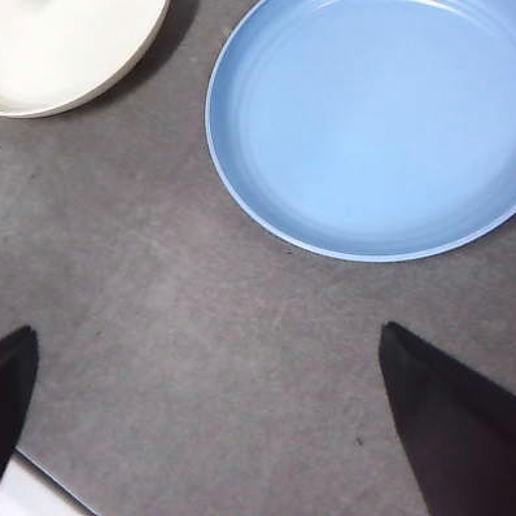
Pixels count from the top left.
If you stood behind the camera looking the way it points, which hand would be on the side of the blue plate at pixel 390,100: left or right?
=> Right.
Would a gripper entering from the right border of the photo reach the blue plate at pixel 390,100 sooner than one entering from the left border?
=> Yes.
